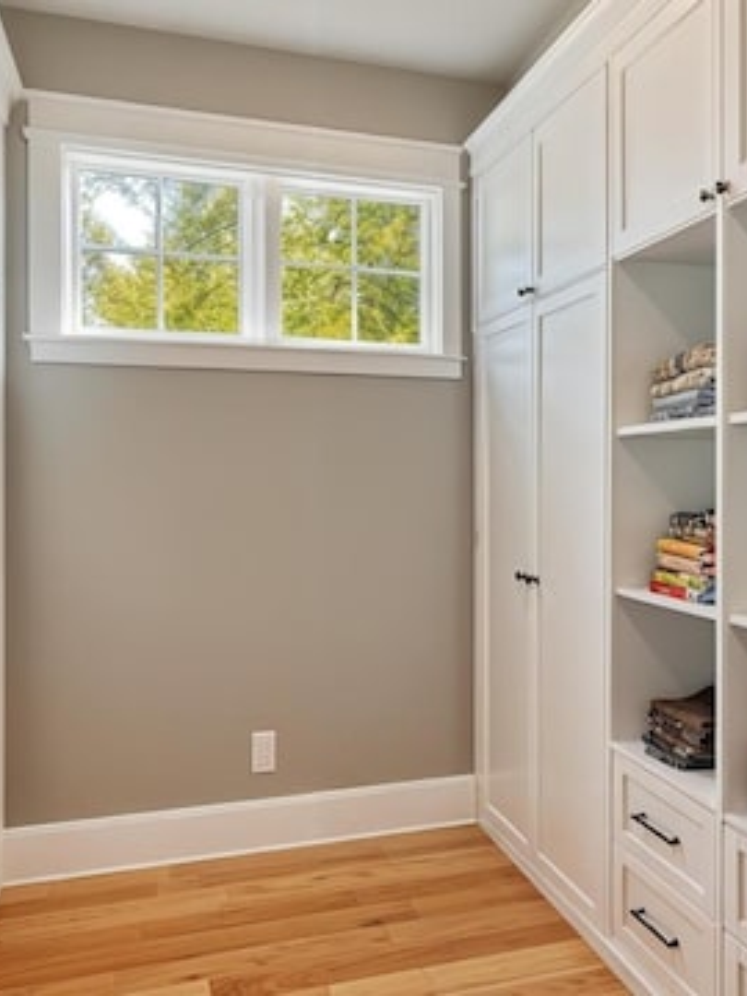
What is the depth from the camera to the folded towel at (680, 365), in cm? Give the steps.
Edges: (652, 372), (716, 351)
Physical size parallel to the image plane ≈ 15.9 cm
Size in pixels = √((716 − 652)² + (372 − 351)²) = 67 px
Focal length ≈ 920 px
Depth = focal length × physical size / size in pixels = 920 × 15.9 / 67 = 218.3 cm
